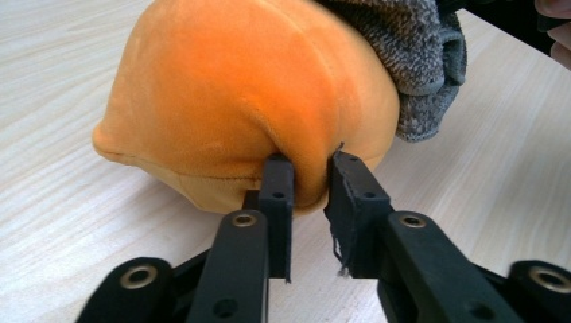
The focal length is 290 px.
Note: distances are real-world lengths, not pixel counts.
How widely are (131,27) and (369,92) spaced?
22.7 centimetres

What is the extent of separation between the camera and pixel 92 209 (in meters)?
0.16

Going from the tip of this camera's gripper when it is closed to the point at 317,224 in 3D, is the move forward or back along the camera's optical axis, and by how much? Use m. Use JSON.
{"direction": "forward", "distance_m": 0.065}

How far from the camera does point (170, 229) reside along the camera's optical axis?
15.9cm

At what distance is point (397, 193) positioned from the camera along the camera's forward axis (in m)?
0.20

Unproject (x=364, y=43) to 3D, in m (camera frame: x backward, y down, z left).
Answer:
(-0.115, -0.047, -0.031)

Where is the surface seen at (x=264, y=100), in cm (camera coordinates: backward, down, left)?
(-8.3, -1.7, 0.6)

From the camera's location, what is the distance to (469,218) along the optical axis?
0.20 m

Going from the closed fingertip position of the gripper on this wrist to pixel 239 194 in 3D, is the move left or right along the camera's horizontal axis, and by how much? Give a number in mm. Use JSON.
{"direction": "left", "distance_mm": 26}

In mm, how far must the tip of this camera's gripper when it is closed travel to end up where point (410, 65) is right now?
69

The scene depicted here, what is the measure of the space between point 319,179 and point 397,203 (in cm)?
12.4

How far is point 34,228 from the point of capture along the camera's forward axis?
14.6cm

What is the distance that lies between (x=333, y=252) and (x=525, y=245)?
0.14m

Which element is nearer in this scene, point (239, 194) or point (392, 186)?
point (239, 194)

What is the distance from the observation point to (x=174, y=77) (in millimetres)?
86

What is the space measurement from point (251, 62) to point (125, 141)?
5.3cm

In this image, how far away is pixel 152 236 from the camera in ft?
0.51

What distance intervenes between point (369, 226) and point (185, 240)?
119 millimetres

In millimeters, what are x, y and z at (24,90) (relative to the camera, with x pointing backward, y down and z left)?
(-190, -47, 171)

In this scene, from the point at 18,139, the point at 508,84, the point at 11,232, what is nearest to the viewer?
the point at 11,232

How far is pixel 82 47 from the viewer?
22.2 cm

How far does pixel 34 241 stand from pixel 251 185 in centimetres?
12.6

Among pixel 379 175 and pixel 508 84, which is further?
pixel 508 84

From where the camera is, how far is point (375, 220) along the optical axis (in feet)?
0.22

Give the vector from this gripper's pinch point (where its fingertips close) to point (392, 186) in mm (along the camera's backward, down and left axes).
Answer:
(-91, 10, -65)

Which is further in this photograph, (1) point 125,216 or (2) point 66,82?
(2) point 66,82

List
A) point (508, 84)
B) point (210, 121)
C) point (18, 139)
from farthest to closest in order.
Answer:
point (508, 84), point (18, 139), point (210, 121)
